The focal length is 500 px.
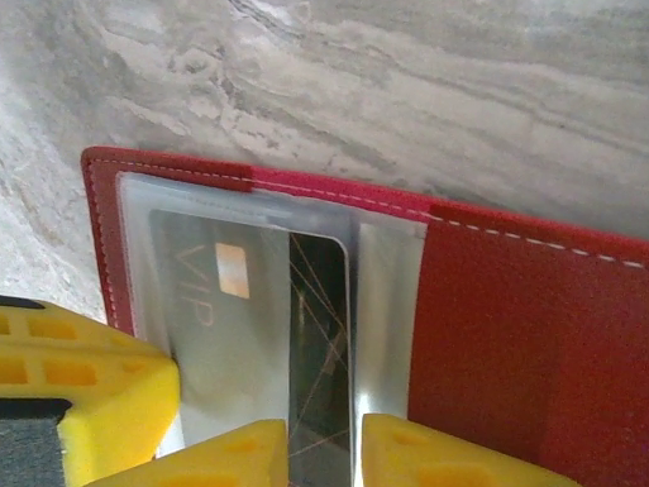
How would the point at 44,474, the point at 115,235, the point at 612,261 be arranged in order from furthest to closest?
the point at 115,235, the point at 44,474, the point at 612,261

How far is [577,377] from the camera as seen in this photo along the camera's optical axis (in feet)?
0.236

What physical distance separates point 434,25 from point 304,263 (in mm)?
46

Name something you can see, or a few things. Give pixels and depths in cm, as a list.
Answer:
- dark card (320, 316): 9.5 cm

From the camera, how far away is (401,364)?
0.291 feet

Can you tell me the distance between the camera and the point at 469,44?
74 millimetres

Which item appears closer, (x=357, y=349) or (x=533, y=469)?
(x=533, y=469)

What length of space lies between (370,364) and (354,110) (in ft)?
0.153

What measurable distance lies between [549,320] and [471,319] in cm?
1.2

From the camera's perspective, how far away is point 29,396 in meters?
0.087

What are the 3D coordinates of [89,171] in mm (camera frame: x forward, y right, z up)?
(137, -66, 20)

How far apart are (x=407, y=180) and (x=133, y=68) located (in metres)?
0.080

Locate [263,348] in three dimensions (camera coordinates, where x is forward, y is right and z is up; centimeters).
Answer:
(10.5, -1.3, -2.2)

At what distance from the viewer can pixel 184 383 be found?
0.125m

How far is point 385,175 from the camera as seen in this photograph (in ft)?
0.289

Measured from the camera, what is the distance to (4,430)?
0.080 m

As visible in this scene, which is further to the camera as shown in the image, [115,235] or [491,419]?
[115,235]

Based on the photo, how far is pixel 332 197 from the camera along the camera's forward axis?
0.091m
